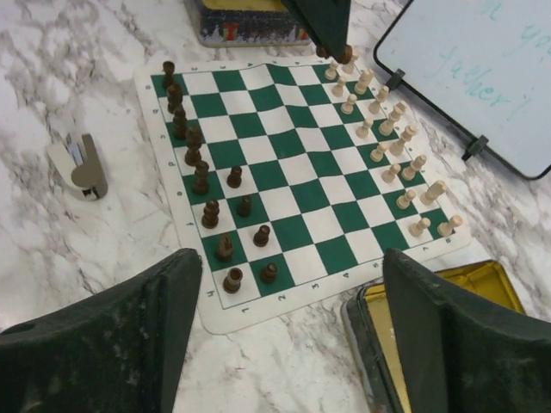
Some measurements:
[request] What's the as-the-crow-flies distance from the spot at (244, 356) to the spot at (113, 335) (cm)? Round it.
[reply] It comes to 27 centimetres.
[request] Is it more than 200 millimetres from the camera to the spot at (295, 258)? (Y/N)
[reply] Y.
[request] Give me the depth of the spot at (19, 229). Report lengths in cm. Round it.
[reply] 34 centimetres from the camera.
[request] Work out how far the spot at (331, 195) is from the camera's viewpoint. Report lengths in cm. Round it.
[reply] Roughly 43 centimetres from the viewpoint.
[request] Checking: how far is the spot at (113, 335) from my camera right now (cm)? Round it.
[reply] Looks like 8 centimetres.
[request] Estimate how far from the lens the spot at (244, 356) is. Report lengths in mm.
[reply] 331 millimetres.
